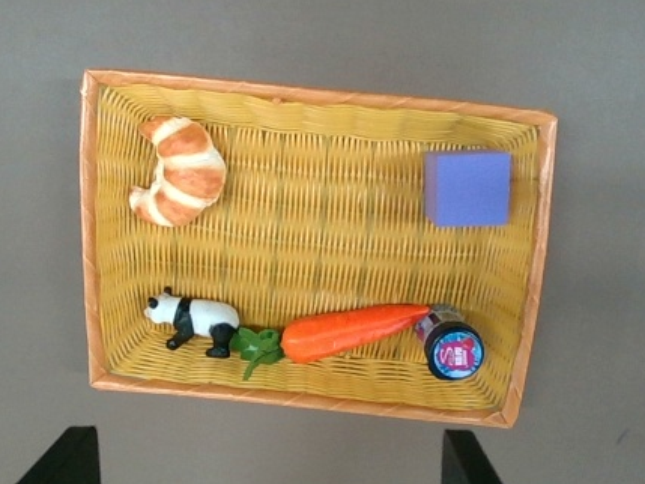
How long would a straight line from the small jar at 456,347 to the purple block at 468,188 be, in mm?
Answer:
Approx. 134 millimetres.
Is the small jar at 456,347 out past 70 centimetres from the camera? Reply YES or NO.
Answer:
NO.
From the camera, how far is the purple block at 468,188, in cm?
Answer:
Approx. 48.7 centimetres.
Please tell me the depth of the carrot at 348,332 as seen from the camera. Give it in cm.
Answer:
Approx. 55.0 centimetres.
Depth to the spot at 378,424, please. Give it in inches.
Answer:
Approx. 23.8 inches.
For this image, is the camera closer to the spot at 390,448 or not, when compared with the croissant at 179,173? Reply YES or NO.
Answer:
NO.
